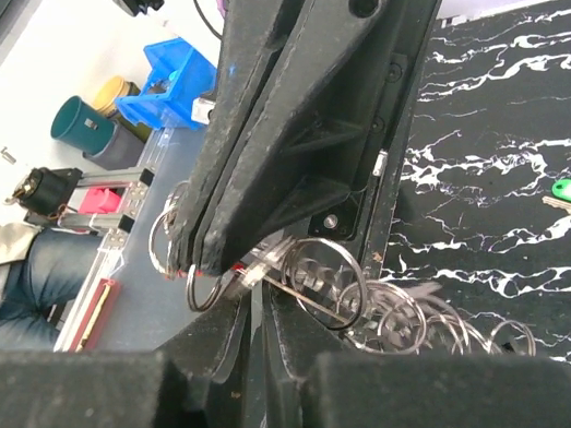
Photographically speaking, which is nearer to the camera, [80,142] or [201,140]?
[201,140]

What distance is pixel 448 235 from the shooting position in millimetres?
492

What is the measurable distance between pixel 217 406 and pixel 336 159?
0.340 ft

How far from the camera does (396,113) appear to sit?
14.9 centimetres

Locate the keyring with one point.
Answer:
(417, 310)

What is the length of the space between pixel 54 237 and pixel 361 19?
104.6 centimetres

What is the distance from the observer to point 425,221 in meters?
0.516

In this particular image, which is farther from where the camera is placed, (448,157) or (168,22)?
(448,157)

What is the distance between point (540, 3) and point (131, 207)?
76.1 cm

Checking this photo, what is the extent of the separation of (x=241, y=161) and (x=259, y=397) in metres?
0.484

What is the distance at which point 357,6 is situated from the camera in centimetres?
11.5

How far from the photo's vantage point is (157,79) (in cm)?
97.8

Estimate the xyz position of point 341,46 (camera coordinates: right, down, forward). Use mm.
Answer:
(14, -43, 111)

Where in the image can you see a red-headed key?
(238, 269)

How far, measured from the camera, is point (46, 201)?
979mm

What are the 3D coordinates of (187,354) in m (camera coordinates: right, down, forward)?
(-0.017, 0.024, 0.073)

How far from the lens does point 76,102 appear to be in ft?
6.819

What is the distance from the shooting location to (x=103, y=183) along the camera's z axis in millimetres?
961

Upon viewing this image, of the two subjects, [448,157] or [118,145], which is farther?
[118,145]
